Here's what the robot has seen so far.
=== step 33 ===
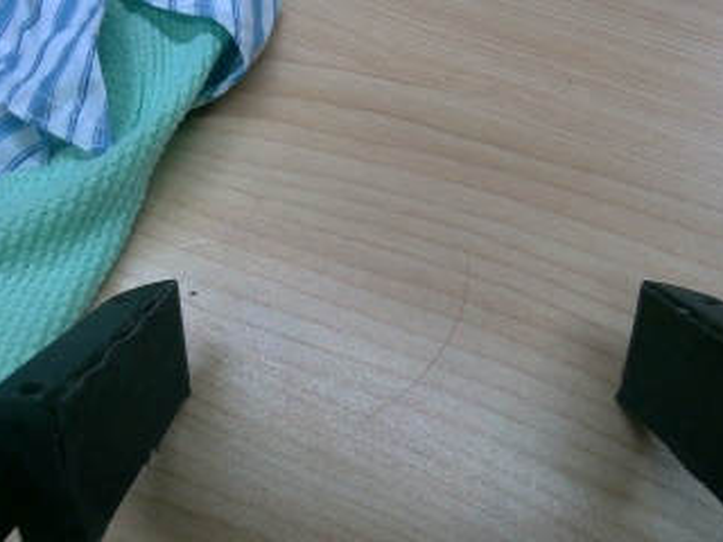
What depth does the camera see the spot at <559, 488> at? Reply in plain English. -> I'd estimate 89mm.
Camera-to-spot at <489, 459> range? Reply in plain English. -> 91mm, roughly.
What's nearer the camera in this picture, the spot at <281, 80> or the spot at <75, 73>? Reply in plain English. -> That's the spot at <75, 73>.
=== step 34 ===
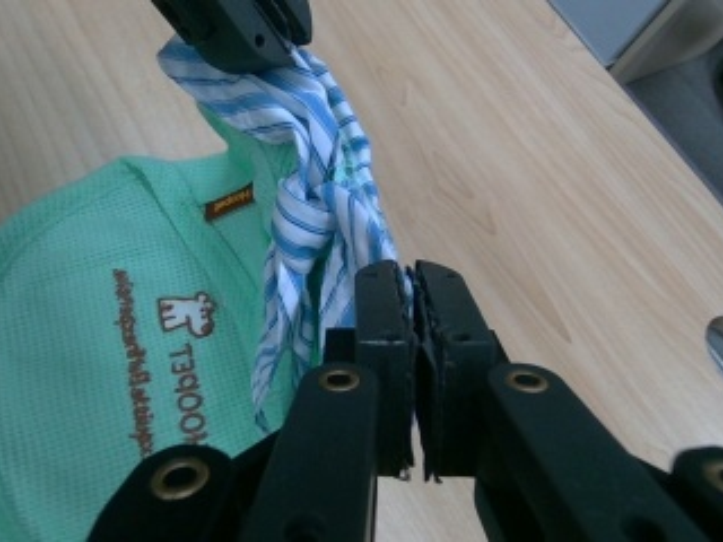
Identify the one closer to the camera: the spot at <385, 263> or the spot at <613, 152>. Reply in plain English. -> The nearer one is the spot at <385, 263>.
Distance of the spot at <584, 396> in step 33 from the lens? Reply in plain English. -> 97mm or so.
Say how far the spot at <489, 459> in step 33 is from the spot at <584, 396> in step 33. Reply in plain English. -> That's roughly 23mm.
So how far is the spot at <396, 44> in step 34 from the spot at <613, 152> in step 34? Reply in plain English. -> Roughly 167mm.
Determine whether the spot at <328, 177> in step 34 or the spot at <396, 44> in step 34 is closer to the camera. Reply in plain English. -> The spot at <328, 177> in step 34 is in front.
